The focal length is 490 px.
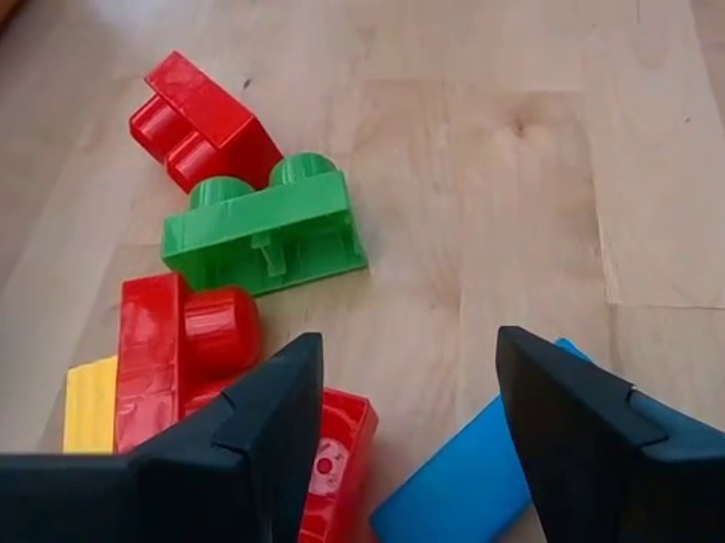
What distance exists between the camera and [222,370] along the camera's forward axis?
0.149 meters

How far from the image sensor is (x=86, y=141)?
237 mm

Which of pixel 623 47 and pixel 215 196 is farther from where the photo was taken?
pixel 623 47

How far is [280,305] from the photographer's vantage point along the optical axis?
17.6 centimetres

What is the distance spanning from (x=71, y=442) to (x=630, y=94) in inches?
9.35

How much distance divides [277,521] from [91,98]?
10.11 inches

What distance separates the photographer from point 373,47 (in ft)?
0.771

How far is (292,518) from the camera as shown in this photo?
7.9 centimetres

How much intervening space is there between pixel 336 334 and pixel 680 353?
10.6 centimetres

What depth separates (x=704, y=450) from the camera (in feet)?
0.184

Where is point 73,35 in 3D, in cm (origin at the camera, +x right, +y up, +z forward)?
(-17.0, 13.9, 28.5)

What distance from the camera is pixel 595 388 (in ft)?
0.244

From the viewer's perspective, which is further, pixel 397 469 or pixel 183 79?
pixel 183 79

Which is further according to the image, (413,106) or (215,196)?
(413,106)

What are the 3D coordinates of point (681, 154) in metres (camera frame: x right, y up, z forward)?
(0.116, 0.043, 0.178)

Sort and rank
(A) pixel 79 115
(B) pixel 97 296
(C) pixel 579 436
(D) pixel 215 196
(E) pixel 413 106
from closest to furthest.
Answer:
1. (C) pixel 579 436
2. (D) pixel 215 196
3. (B) pixel 97 296
4. (E) pixel 413 106
5. (A) pixel 79 115

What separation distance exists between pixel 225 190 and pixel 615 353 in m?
0.138

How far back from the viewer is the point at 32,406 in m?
0.173

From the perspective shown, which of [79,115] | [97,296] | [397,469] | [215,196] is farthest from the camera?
[79,115]

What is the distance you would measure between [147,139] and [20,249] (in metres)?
0.077

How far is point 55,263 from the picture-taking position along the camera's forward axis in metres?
0.204

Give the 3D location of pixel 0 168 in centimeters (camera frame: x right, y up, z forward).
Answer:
(-17.9, 5.1, 23.9)

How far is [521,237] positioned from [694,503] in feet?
0.428
